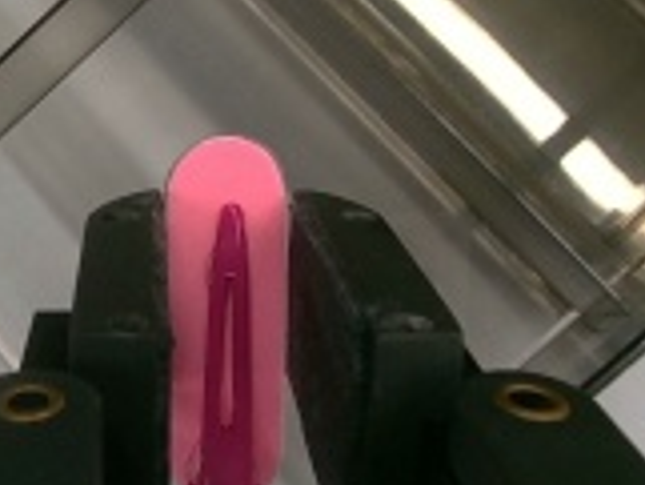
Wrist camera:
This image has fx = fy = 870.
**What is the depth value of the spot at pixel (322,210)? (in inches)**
3.9 in.

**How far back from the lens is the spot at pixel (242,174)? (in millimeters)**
100 mm.

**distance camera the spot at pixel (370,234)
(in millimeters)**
94 mm.

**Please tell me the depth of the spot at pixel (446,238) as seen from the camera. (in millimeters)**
156 mm.

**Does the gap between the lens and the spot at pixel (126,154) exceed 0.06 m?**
Yes.

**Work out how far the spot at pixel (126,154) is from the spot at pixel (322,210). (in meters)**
0.067 m.

